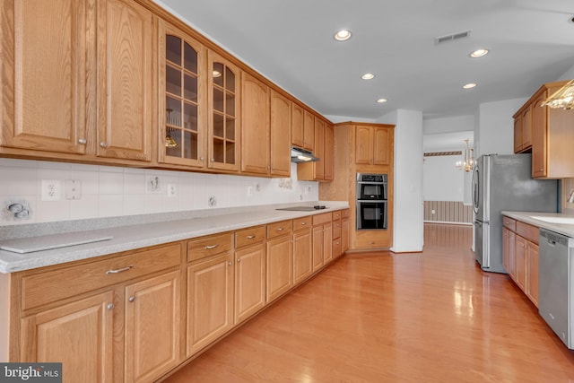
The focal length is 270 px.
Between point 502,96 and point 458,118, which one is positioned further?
point 458,118

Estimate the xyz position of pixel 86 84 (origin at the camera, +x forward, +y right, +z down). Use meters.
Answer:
(1.42, -1.06, -0.57)

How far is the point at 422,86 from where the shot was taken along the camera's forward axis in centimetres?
371

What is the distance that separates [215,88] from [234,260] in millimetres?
1449

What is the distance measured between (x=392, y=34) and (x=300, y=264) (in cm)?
248

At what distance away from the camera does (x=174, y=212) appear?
223 cm

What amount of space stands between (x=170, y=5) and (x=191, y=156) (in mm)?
1168

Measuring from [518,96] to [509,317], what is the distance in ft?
11.1

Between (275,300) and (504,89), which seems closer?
(275,300)

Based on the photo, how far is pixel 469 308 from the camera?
2.62 meters

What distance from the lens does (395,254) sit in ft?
15.6

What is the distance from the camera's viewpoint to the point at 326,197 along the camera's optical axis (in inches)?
196

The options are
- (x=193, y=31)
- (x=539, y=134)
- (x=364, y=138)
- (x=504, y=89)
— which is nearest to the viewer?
(x=193, y=31)

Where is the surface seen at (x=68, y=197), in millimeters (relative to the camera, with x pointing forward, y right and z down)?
(1586, -1296, 37)

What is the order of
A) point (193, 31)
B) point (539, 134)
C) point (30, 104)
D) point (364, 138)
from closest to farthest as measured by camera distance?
1. point (30, 104)
2. point (193, 31)
3. point (539, 134)
4. point (364, 138)

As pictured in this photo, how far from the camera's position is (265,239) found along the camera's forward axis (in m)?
2.42

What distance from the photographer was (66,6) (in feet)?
4.38

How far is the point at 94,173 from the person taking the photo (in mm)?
1717

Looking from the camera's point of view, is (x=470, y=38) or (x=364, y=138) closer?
(x=470, y=38)

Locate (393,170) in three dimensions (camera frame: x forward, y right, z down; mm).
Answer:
(4891, 1944, -377)

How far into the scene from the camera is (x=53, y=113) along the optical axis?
4.23 ft

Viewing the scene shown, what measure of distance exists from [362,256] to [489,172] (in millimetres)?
2215

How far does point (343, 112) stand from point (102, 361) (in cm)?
477
